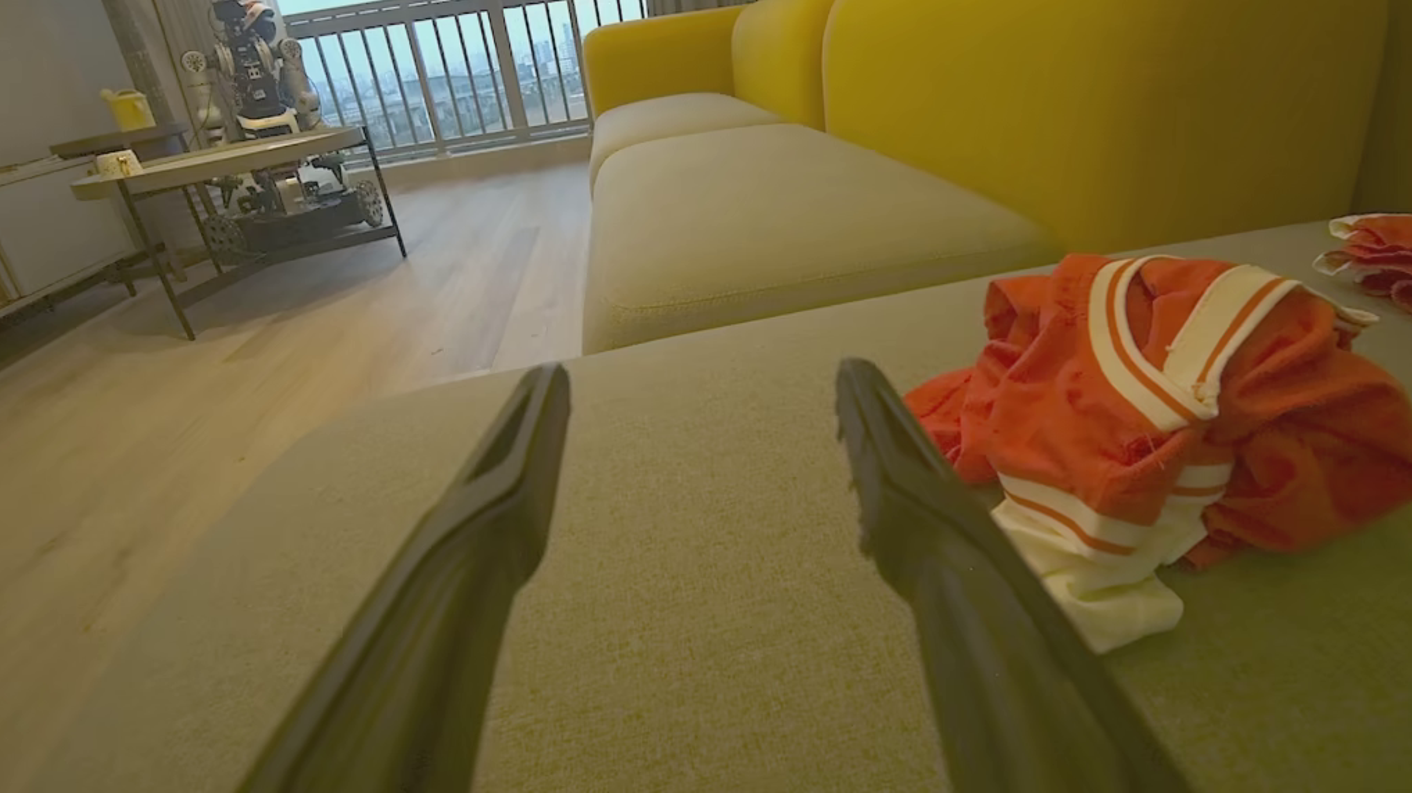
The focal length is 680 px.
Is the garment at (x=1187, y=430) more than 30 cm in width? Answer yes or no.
No
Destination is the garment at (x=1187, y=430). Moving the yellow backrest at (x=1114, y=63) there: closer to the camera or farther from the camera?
closer
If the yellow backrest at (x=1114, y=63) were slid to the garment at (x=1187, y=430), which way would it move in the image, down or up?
down
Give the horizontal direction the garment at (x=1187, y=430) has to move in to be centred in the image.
left
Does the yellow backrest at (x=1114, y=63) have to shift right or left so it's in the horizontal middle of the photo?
left
